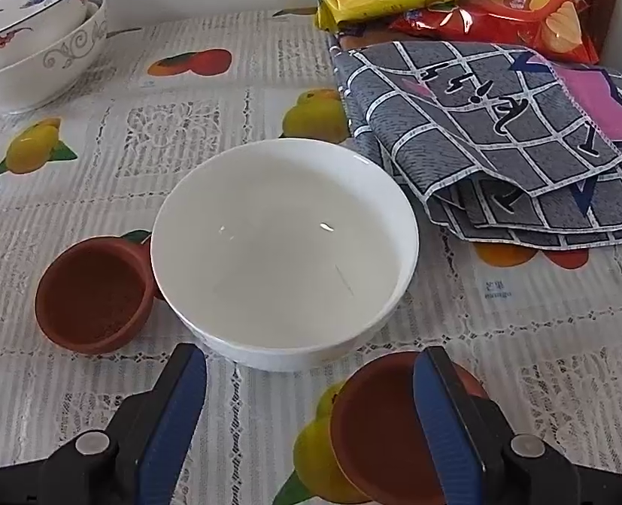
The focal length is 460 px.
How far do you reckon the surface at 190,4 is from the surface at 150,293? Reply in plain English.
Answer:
The actual distance between the surface at 190,4 and the surface at 150,293 is close to 16 in.
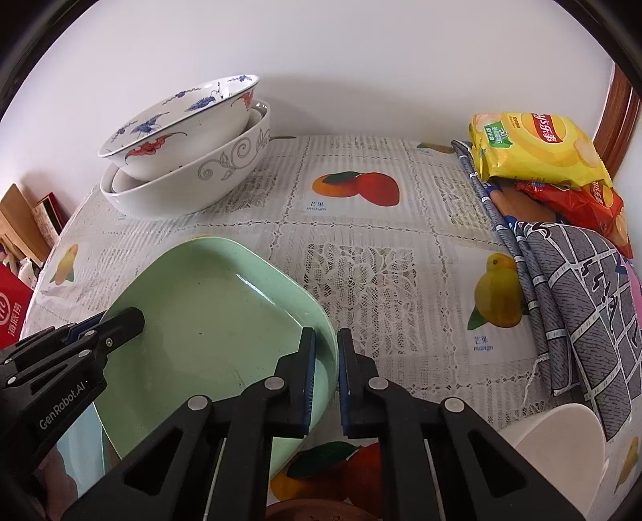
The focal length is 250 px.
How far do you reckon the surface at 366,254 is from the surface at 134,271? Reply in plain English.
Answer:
The actual distance between the surface at 366,254 and the surface at 134,271 is close to 8 in.
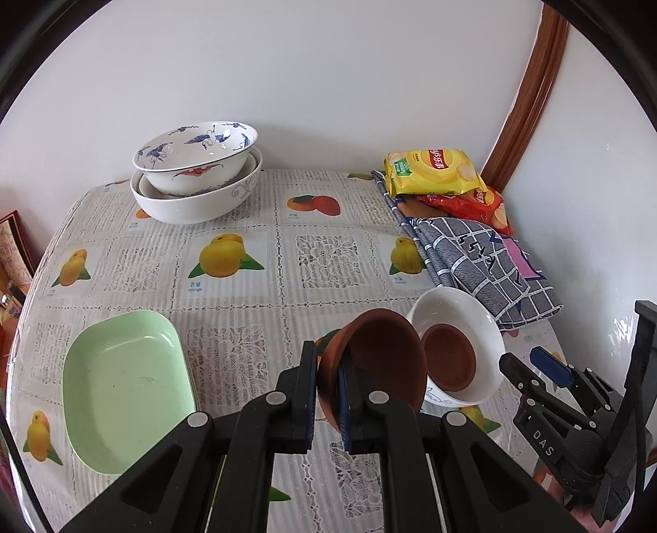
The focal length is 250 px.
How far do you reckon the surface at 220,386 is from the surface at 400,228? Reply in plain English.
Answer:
The actual distance between the surface at 220,386 and the surface at 400,228 is close to 13 in.
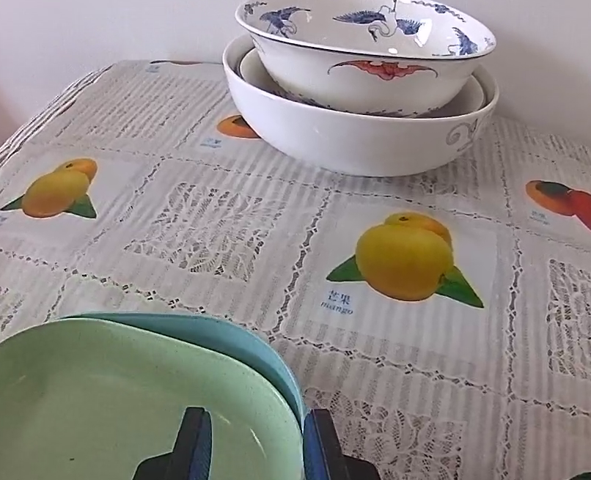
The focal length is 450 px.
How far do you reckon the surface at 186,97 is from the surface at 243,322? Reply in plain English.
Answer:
The actual distance between the surface at 186,97 and the surface at 243,322 is close to 10 in.
